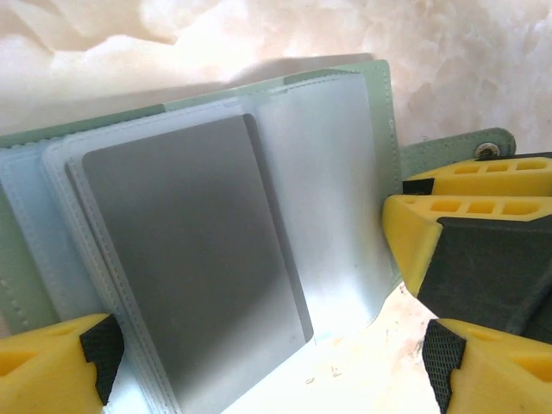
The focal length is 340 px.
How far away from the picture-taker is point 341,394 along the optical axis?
0.514 feet

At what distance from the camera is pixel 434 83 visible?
17.9cm

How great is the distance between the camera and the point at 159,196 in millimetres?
93

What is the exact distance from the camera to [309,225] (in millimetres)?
126

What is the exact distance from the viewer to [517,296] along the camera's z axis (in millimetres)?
106

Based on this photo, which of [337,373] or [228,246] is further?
[337,373]

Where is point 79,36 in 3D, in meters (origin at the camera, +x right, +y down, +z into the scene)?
(-0.054, -0.049, 0.094)

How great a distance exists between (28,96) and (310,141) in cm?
8.5

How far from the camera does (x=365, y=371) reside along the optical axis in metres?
0.16

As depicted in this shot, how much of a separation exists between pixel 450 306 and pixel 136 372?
0.358 ft

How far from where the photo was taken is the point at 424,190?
0.16m

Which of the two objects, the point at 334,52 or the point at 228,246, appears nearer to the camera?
the point at 228,246

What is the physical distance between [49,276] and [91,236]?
0.02 meters

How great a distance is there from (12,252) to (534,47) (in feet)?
1.04

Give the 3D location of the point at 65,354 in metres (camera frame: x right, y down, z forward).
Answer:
(-0.043, 0.031, 0.071)

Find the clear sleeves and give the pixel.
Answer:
[328, 172]

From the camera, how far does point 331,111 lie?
0.12 meters

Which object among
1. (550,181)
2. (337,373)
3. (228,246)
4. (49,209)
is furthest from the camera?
(337,373)
